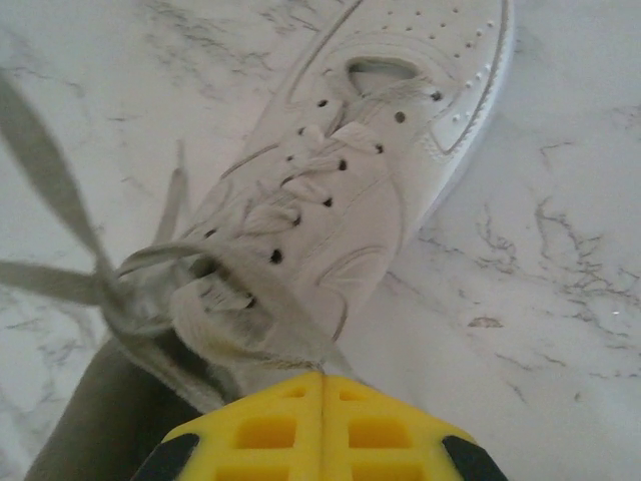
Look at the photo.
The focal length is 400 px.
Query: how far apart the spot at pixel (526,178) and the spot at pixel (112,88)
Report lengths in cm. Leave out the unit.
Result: 24.7
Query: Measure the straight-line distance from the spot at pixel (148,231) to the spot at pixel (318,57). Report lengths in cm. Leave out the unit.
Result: 14.0
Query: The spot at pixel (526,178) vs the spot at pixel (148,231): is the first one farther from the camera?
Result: No
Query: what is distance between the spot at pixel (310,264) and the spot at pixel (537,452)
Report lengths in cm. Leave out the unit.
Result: 14.4
